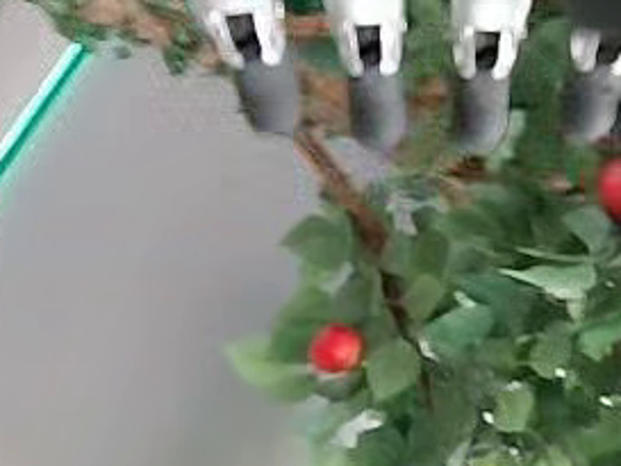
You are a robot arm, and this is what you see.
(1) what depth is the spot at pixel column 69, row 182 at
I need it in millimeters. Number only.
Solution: 1166
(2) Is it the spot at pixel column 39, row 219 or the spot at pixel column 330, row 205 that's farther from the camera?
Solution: spot at pixel column 39, row 219
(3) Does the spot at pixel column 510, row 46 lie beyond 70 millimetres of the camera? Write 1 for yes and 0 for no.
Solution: 1
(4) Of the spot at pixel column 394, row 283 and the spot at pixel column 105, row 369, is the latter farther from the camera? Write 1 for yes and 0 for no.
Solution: 1
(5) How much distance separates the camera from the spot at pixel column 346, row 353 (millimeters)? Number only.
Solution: 513
